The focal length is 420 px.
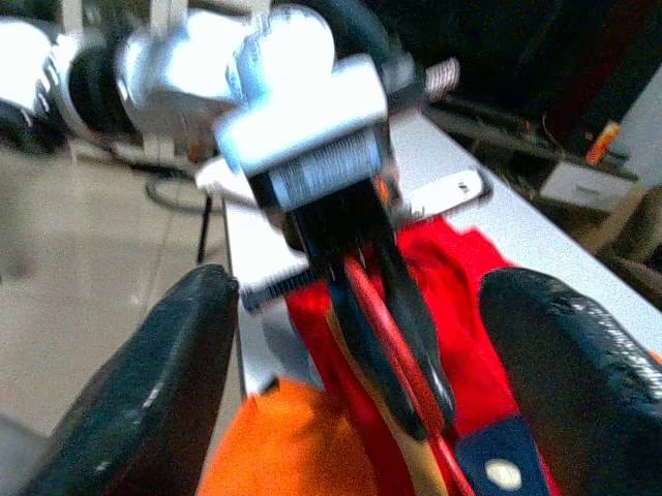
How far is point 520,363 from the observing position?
85 mm

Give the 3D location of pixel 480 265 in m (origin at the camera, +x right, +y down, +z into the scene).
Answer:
(0.174, 0.024, 0.484)

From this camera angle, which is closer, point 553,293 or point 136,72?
point 553,293

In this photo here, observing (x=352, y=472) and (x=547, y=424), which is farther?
(x=352, y=472)

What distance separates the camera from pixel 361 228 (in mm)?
159

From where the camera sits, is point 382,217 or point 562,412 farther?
point 382,217

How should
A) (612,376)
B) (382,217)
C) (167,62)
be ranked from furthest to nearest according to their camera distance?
(167,62) → (382,217) → (612,376)

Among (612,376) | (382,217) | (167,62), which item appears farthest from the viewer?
(167,62)

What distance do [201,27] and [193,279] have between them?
0.182m

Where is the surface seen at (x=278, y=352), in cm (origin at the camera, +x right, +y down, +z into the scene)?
(-4.6, 9.6, 36.9)

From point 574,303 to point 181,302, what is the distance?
0.071 metres

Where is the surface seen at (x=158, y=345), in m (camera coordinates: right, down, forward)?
(-0.027, 0.016, 0.067)

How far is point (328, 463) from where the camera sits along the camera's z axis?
26.0 centimetres

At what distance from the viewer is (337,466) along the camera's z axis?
10.14 inches

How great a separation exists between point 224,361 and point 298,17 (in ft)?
0.487

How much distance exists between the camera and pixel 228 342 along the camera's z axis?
0.316 ft

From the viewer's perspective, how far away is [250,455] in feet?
0.900

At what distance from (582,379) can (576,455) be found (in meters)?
0.013

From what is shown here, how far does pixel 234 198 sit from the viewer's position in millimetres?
548

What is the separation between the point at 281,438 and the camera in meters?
0.279

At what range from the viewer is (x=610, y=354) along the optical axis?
0.063m

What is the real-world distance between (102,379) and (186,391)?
0.012m

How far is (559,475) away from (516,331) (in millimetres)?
27
